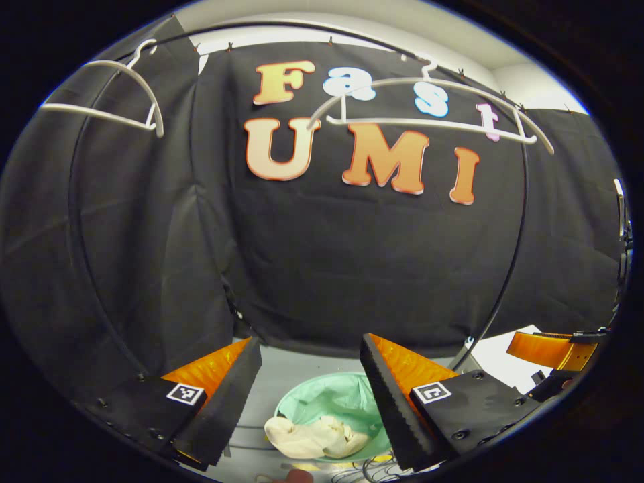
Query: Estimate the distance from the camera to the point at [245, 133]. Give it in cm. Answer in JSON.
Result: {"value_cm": 77.8}
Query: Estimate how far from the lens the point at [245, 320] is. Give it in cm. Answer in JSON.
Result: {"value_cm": 100.8}
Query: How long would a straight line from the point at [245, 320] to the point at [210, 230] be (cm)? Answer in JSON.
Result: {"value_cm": 55.9}
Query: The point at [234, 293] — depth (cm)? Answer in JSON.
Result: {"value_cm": 95.3}
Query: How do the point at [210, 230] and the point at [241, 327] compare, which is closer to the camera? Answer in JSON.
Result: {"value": "point at [210, 230]"}
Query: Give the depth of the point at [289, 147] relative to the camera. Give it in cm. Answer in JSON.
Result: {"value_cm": 78.0}
